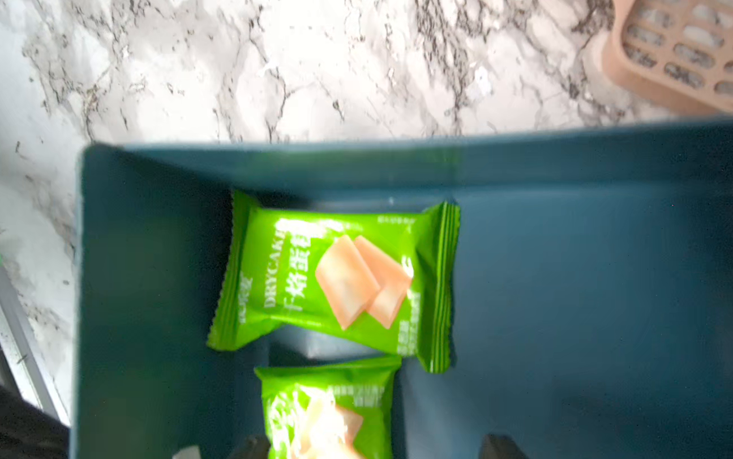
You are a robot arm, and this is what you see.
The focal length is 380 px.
Relative to the camera, the point at x=644, y=452 sits at a depth of 11.9 centimeters.
Of the point at x=282, y=133 and the point at x=98, y=182, the more distant from the viewpoint is the point at x=282, y=133.
The direct distance between the point at x=617, y=4 and the point at x=98, y=182 works out to 23.0 centimeters.
Out of the point at x=614, y=453 and the point at x=434, y=124, the one further from the camera is the point at x=434, y=124.
The scene depth at the point at x=617, y=4 is 19.0 centimeters.
The scene depth at the point at x=633, y=205 is 12.5 centimeters.
